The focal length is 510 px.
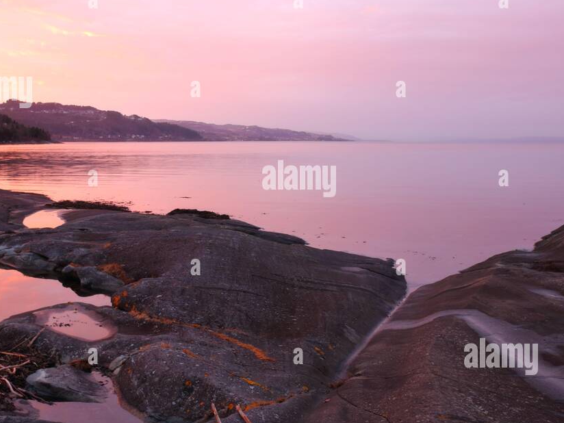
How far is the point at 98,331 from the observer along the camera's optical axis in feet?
54.6

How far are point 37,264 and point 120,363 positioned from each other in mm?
14364

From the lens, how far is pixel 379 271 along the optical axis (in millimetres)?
27137

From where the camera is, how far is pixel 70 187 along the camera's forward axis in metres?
71.7

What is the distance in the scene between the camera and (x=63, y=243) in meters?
27.4

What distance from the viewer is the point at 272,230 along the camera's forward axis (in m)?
42.1

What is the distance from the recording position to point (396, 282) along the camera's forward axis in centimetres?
2627

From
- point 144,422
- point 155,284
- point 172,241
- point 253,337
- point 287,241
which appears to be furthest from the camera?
point 287,241

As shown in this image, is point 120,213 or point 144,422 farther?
point 120,213

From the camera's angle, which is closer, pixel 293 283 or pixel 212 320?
pixel 212 320

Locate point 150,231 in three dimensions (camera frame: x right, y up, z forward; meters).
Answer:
(-6.85, -1.07, 27.03)

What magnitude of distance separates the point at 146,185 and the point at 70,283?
5619 cm

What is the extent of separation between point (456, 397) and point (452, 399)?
210mm

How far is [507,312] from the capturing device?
18.2 m

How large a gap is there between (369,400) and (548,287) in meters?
12.7

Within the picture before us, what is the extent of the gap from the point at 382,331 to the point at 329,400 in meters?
6.75

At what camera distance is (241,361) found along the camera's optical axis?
14294mm

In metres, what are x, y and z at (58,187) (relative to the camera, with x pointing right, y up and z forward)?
(-30.60, 3.32, 71.15)

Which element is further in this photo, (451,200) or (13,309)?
(451,200)

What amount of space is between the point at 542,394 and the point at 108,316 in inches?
535

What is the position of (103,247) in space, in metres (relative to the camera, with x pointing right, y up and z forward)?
(-8.93, -1.80, 25.85)

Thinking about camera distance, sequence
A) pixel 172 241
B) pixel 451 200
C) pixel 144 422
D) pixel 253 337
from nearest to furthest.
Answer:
pixel 144 422 → pixel 253 337 → pixel 172 241 → pixel 451 200

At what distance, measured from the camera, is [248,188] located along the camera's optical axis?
77.4 m
